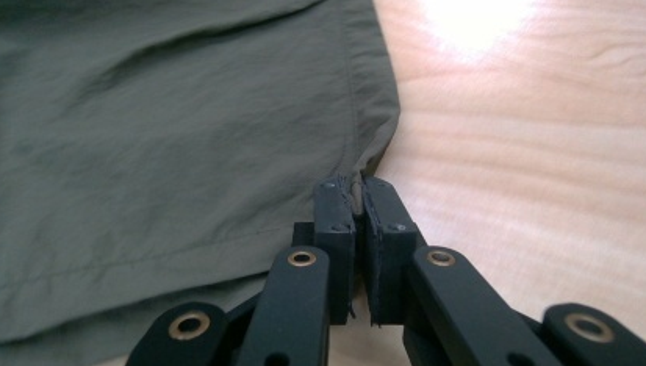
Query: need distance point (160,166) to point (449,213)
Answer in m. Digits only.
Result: 0.104
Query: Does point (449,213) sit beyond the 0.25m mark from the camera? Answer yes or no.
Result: no
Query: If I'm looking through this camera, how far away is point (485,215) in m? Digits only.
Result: 0.114
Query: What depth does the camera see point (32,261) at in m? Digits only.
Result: 0.112
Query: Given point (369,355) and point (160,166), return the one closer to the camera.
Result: point (369,355)
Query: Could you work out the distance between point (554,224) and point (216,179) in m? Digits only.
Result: 0.114
